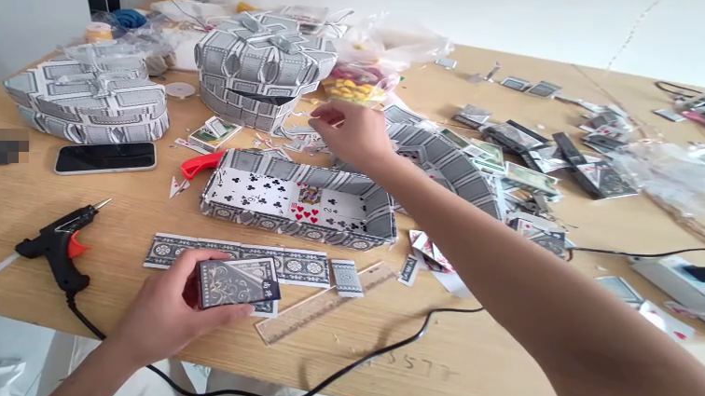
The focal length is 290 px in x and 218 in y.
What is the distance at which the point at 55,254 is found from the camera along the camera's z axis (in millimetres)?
251

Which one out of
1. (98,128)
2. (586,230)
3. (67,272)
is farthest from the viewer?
(586,230)

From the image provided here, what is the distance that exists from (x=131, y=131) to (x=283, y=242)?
1.087 ft

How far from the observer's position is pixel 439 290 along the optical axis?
1.595ft

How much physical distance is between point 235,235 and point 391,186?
0.719 ft

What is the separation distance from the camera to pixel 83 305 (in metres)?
0.262

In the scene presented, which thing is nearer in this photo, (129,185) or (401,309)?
(129,185)

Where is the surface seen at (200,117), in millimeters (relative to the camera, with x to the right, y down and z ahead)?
(-287, -213, 514)

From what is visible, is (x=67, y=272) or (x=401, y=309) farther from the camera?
(x=401, y=309)

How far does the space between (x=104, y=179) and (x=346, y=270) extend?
0.389 metres

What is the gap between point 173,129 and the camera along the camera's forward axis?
46.2 cm

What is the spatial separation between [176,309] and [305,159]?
1.265 feet

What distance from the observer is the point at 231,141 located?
0.495 metres

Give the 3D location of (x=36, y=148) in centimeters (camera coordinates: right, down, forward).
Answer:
(-48.4, -9.6, 31.3)

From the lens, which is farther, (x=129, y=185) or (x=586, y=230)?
(x=586, y=230)

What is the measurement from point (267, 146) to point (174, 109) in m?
0.233

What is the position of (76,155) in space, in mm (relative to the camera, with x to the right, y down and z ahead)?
(-510, -100, 411)

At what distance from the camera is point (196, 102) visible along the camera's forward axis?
53.6 cm

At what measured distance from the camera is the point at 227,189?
43.2 cm

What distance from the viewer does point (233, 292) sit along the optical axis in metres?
0.304

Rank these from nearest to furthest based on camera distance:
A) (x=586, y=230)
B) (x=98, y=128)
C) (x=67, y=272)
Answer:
1. (x=67, y=272)
2. (x=98, y=128)
3. (x=586, y=230)

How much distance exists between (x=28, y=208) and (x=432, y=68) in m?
1.147

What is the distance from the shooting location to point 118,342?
0.740 feet
